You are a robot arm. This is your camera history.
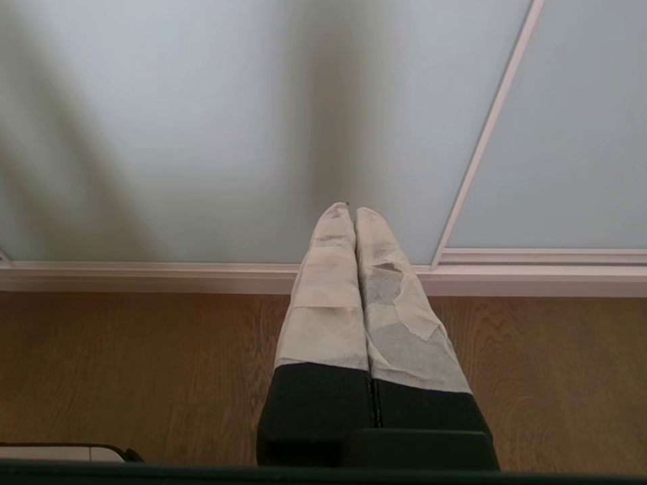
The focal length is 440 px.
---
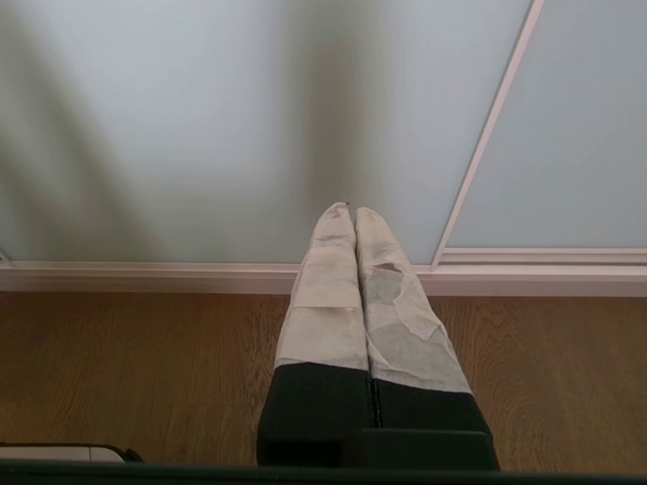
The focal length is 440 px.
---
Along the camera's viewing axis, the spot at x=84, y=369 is 0.787 m out.
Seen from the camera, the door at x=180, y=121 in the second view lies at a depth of 0.570 m.
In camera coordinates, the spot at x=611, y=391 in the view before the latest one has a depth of 0.839 m.
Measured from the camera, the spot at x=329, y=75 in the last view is 0.523 m away.
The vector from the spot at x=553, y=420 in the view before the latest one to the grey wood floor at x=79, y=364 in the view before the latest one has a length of 0.877 m.
